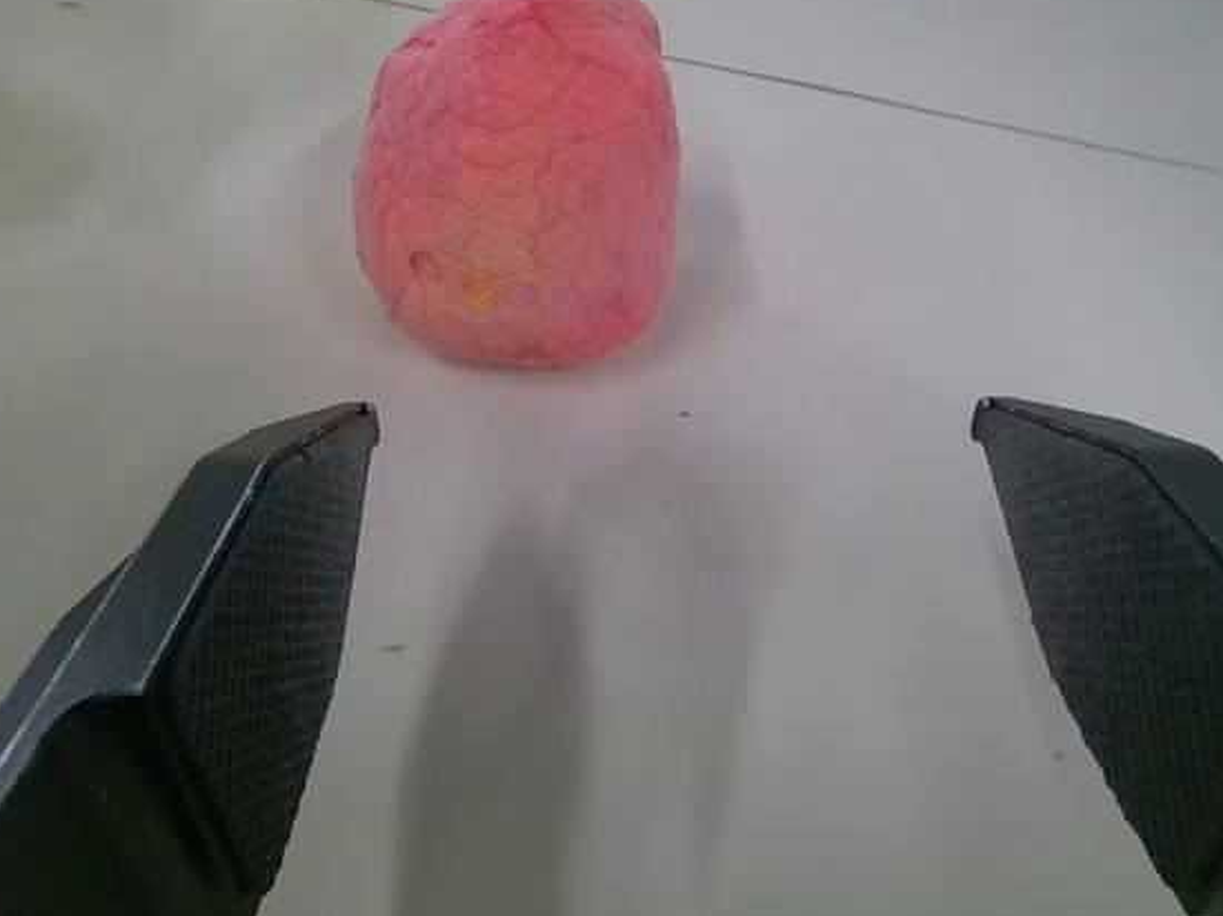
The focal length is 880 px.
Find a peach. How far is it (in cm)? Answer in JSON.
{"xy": [521, 194], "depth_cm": 13.8}
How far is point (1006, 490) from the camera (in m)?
0.097
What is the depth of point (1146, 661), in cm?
7.1
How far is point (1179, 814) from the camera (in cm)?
6.7
